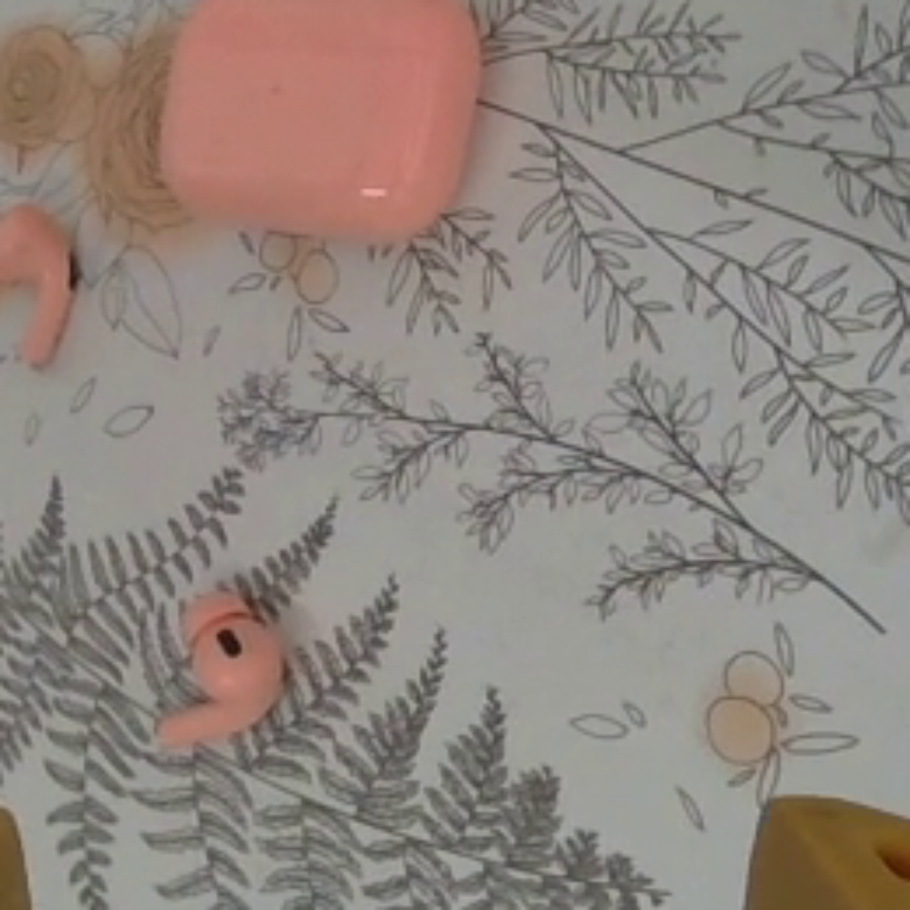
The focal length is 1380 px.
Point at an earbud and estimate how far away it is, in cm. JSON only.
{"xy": [232, 652], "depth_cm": 23.4}
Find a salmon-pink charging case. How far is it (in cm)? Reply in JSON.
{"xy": [320, 92], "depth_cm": 22.7}
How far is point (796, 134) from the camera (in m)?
0.20
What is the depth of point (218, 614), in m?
0.24
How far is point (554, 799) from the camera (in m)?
0.21
